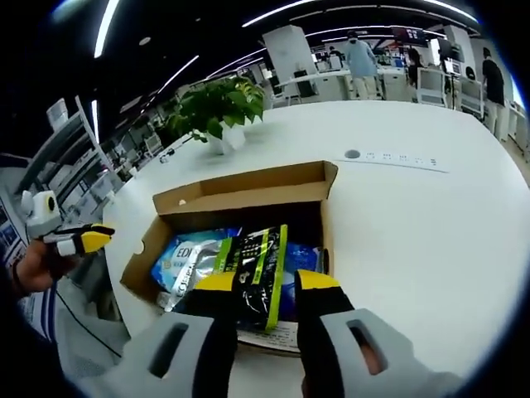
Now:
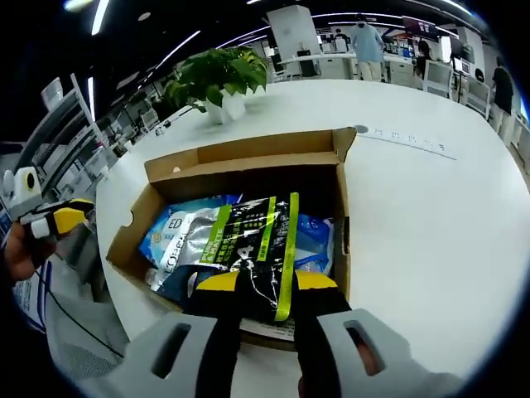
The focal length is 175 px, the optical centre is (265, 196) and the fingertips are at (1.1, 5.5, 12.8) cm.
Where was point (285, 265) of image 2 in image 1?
[275, 287]
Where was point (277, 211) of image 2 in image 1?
[270, 242]
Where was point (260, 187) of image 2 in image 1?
[257, 219]
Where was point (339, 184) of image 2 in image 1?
[322, 218]
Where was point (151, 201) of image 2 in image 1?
[160, 232]
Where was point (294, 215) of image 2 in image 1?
[283, 245]
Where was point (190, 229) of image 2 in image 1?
[197, 259]
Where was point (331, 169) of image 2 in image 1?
[317, 204]
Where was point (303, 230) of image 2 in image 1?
[293, 258]
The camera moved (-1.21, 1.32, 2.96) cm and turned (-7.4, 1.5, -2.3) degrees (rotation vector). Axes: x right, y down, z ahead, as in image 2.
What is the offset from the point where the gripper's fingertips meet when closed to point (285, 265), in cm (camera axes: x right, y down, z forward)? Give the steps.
Match in image 1: (275, 287)
Lens distortion: small
With the camera's turn undone = (275, 287) rotated by (7.4, -1.5, 2.3) degrees = (267, 260)
Parallax in x = 267 - 285 = -18 px
Pixels from centre = 267 - 265 = 2 px
Depth = (focal length * move right - pixels from centre * move ahead) / parallax = (175 * (-1.21) - 2 * 2.96) / (-18) = (-211.75 - 5.92) / (-18) = -217.67 / (-18) = 12.1 cm
Right of the camera: about 1.5 cm
Down from the camera: about 5.1 cm
From the fingertips = (right, down, depth) - fingertips = (1.5, 5.1, 12.1) - (1.1, 5.5, 12.8) = (0.4, -0.4, -0.7) cm
Between the fingers? yes
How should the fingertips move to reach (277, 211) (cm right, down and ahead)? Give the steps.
Match in image 1: (270, 242)
Lens distortion: small
With the camera's turn undone = (270, 242) rotated by (7.4, -1.5, 2.3) degrees = (264, 219)
Parallax in x = 264 - 277 = -13 px
Pixels from centre = 264 - 265 = -1 px
Depth = (focal length * move right - pixels from centre * move ahead) / parallax = (175 * (-1.21) - (-1) * 2.96) / (-13) = (-211.75 - (-2.96)) / (-13) = -208.79 / (-13) = 16.1 cm
Right of the camera = (x - centre x) * depth / focal length = (277 - 265) * 16.1 / 175 = 1.1 cm
Down from the camera = (y - centre y) * depth / focal length = (211 - 196) * 16.1 / 175 = 1.4 cm
From the fingertips = (right, down, depth) - fingertips = (1.1, 1.4, 16.1) - (1.1, 5.5, 12.8) = (0.0, -4.1, 3.3) cm
Between the fingers? no
